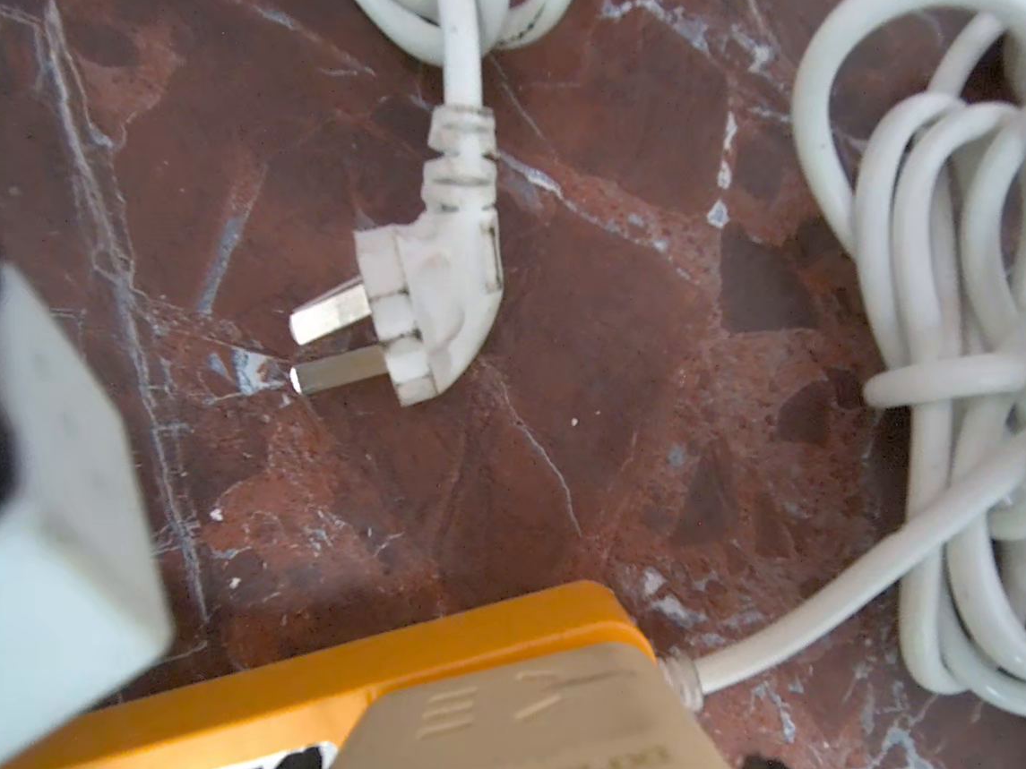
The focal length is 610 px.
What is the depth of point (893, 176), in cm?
13.5
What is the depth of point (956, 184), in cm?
13.7
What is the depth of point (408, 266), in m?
0.116
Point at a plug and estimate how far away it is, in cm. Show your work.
Pixel: (428, 286)
Opposite edges: (364, 230), (493, 320)
Size in the image = √((493 − 364)² + (320 − 230)²) = 157 px
Real size ≈ 3.0 cm
Distance = focal length × real size ÷ size in the image = 610 × 3.0 ÷ 157 = 11.7 cm
